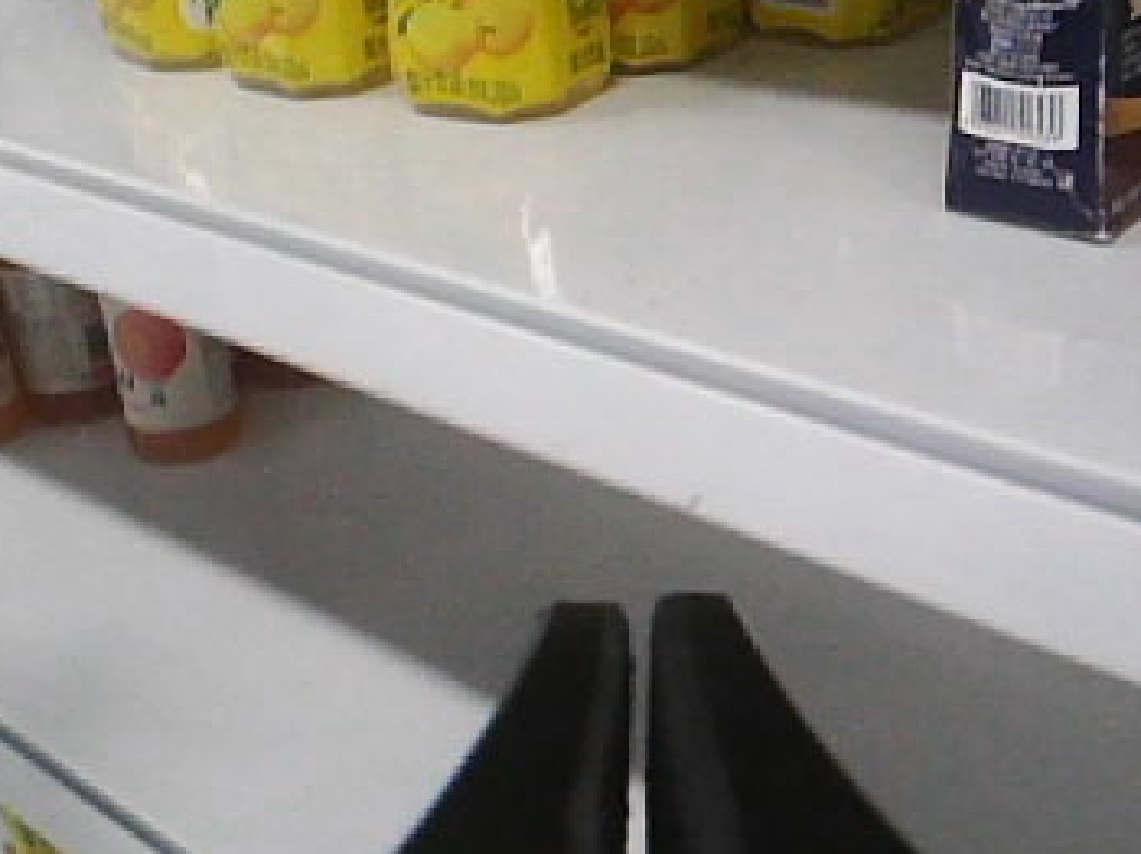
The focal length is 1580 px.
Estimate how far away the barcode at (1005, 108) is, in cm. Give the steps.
True size ≈ 2.9 cm
Edges: (960, 102), (1076, 120)
Size in pixels = sqrt((1076 - 960)^2 + (120 - 102)^2) = 117 px
Distance from the camera = focal length * true size / size in pixels = 1580 * 2.9 / 117 = 39.2 cm
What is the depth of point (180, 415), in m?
0.900
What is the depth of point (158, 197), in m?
0.456
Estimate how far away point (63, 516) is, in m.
0.878
